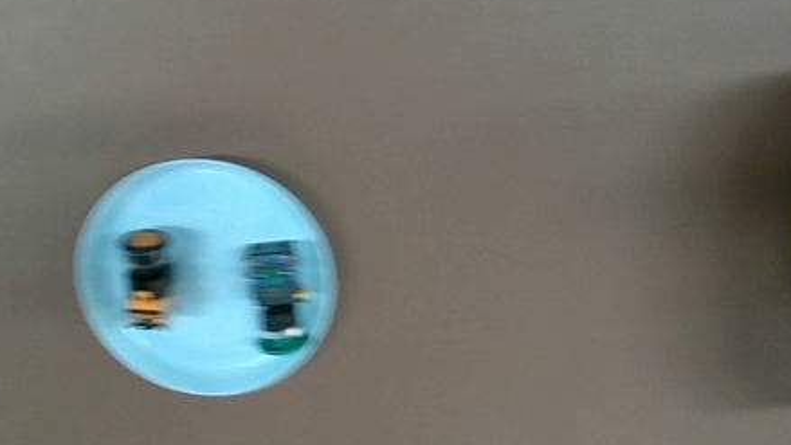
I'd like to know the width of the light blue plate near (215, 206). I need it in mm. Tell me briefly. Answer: 192mm wide.
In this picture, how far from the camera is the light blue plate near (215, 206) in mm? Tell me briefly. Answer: Depth: 505mm.
